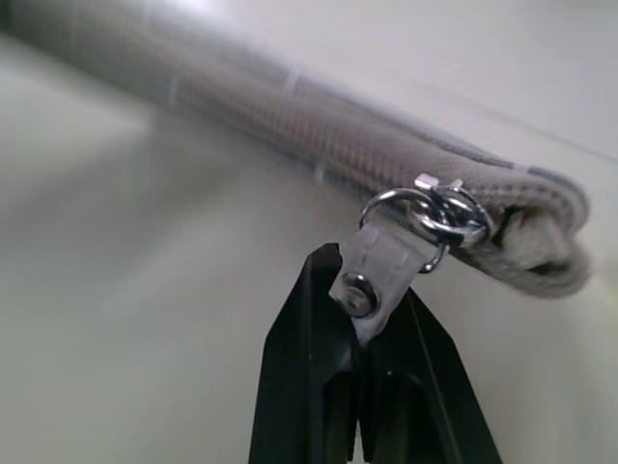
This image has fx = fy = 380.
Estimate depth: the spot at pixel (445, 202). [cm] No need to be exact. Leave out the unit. 7
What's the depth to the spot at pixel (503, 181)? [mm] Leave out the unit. 73
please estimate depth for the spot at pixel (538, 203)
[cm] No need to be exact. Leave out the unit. 7
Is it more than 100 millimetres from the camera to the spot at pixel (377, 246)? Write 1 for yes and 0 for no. 0
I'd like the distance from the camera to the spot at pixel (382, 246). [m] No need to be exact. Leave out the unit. 0.07
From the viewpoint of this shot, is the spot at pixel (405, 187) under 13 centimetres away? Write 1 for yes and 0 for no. 1
